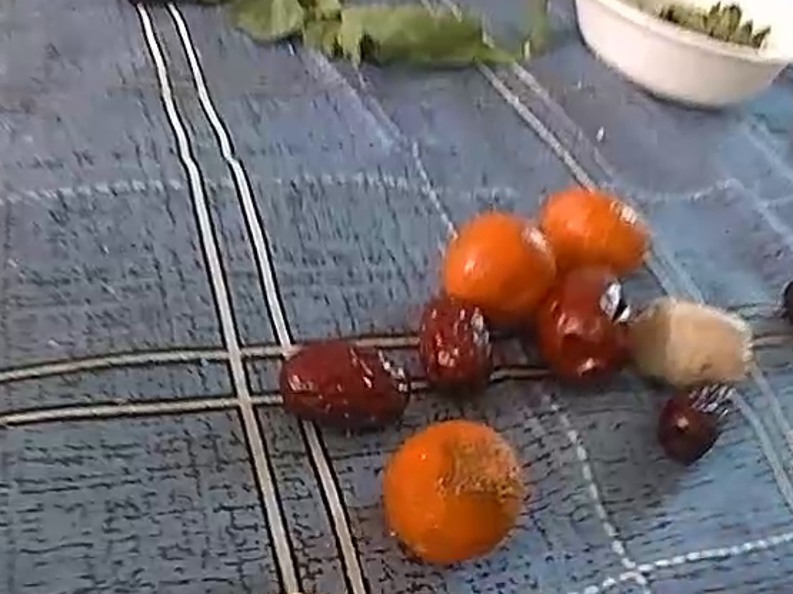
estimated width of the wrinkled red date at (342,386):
0.9 inches.
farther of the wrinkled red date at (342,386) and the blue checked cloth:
The blue checked cloth.
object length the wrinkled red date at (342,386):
1.2 inches.
